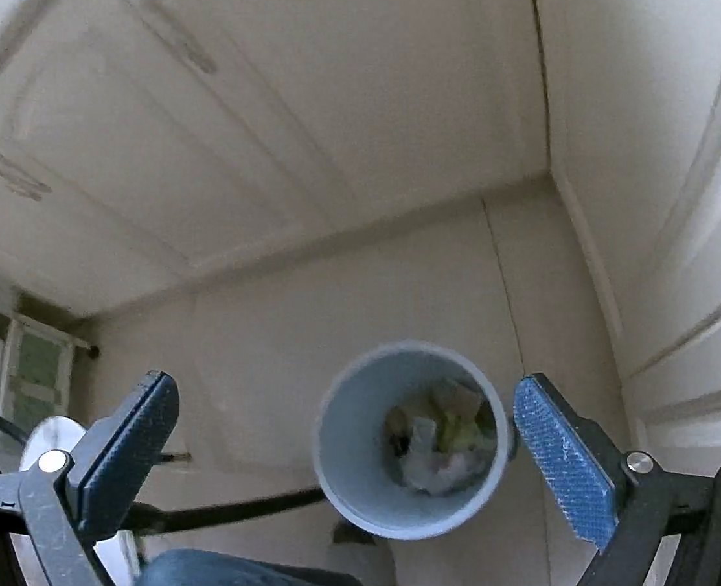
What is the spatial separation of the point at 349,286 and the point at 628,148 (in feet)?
2.05

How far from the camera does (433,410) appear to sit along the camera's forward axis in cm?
65.8

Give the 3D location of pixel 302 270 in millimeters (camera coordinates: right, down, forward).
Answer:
(-134, -52, 923)

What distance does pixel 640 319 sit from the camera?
463mm

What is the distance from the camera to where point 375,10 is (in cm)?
41.3

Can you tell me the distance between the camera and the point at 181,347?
39.08 inches

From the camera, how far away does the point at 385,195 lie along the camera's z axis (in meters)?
0.76

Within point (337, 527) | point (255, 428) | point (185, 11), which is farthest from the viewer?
point (255, 428)

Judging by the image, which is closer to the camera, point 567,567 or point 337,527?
point 567,567

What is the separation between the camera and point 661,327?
400 millimetres

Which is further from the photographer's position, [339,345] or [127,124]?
[339,345]

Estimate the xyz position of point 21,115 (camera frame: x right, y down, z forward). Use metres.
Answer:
(-0.552, -0.280, 0.427)

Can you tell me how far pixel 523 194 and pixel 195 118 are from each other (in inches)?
25.78

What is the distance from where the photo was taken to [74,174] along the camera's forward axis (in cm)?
57.8

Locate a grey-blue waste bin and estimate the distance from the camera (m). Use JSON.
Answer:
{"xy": [347, 448], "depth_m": 0.582}

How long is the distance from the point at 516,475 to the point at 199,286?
0.88 meters

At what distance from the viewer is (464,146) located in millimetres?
655

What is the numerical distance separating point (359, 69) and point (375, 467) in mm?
609
